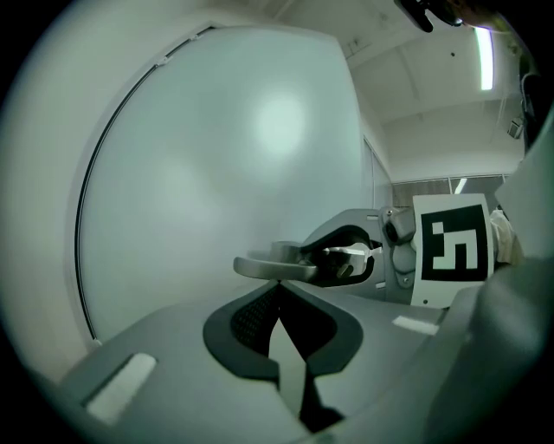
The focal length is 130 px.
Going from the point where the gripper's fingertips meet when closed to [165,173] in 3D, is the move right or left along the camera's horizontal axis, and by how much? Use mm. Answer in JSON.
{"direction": "left", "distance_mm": 411}

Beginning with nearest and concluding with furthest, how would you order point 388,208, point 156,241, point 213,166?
point 388,208 → point 156,241 → point 213,166

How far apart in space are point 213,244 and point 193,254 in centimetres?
8.6

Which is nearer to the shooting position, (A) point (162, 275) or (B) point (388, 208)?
(B) point (388, 208)

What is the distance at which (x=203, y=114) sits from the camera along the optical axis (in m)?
0.421

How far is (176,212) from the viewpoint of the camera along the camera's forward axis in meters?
0.401

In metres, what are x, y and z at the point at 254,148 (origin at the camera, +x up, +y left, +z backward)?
(0.303, 0.100, -0.510)

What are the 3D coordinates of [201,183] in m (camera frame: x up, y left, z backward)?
(0.139, 0.289, -0.444)

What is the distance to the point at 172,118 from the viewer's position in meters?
0.352

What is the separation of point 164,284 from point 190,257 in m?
0.152

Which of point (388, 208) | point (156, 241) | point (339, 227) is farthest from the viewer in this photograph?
point (156, 241)

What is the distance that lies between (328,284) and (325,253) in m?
0.045

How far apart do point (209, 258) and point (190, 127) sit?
20.90 inches

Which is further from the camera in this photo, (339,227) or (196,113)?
(196,113)

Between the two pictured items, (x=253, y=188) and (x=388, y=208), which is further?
(x=253, y=188)

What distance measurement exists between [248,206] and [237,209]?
0.042m

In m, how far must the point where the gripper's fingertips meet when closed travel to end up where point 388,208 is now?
0.131

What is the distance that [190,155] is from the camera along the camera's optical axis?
0.414 metres

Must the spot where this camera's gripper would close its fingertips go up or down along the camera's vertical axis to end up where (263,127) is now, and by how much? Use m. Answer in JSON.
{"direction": "up", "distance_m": 0.471}

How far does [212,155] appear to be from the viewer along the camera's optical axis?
1.502ft

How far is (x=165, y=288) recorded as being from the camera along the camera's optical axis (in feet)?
1.220

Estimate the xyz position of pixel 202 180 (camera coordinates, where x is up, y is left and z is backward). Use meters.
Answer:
(0.150, 0.283, -0.446)

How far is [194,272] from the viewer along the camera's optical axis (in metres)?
0.437

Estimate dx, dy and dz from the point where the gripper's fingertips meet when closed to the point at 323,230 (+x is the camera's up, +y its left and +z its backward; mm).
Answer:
(40, -53, -60)

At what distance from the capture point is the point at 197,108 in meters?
0.403

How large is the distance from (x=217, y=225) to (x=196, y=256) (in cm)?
14.5

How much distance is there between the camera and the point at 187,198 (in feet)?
1.378
